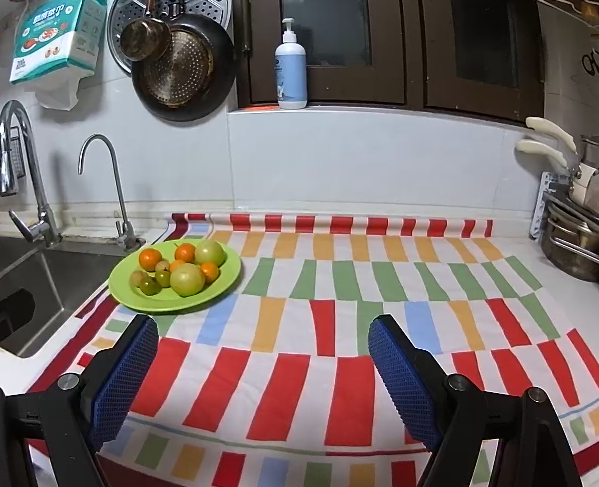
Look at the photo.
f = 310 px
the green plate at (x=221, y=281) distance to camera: 44.9 cm
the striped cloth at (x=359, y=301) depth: 43.6 cm
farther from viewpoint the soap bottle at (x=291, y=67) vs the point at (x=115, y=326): the soap bottle at (x=291, y=67)
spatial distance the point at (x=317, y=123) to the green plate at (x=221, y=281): 34.5 cm
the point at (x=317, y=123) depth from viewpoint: 56.6 cm
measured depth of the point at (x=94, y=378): 6.6 cm
